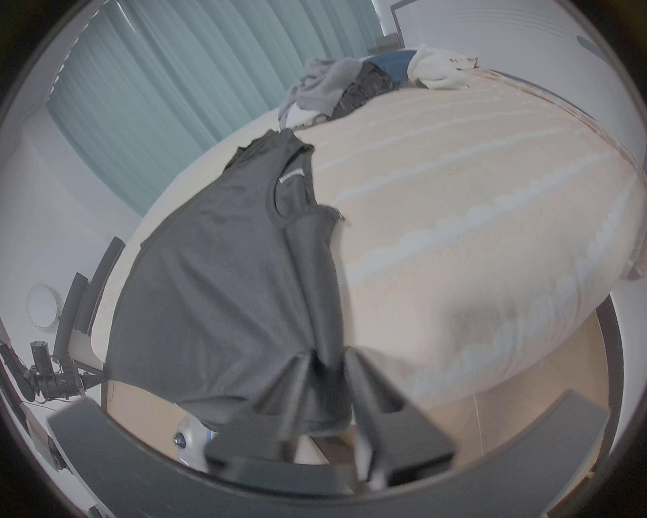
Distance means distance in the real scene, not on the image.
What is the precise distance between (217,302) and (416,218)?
213mm

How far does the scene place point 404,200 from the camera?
0.129 m

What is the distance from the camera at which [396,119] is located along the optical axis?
0.220 m

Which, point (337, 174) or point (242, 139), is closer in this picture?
point (337, 174)

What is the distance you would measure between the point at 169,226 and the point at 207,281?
331 millimetres

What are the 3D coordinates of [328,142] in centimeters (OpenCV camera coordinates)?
(0.9, -18.3, 24.3)

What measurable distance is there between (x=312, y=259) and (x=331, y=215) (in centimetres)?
4.0

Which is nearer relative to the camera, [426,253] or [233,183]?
[426,253]

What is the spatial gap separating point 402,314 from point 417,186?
0.355 ft

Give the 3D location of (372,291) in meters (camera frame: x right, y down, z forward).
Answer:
(0.030, 0.019, 0.104)

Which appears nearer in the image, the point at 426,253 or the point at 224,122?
the point at 426,253

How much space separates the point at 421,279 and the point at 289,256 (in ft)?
0.386

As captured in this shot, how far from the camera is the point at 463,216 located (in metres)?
0.102

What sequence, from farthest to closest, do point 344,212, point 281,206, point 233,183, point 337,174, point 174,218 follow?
1. point 174,218
2. point 233,183
3. point 281,206
4. point 337,174
5. point 344,212

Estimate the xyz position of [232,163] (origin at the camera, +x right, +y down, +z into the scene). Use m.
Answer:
(-0.210, -0.223, 0.348)

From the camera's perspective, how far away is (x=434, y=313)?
0.273ft

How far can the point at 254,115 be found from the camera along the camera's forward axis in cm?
116.6

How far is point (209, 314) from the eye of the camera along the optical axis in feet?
0.566

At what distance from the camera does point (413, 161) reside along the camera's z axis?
0.153m

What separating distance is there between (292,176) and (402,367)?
0.229m

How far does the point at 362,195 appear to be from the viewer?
0.493 ft

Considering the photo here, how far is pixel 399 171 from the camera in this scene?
151 millimetres

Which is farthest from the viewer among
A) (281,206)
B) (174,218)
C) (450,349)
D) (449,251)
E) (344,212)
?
(174,218)
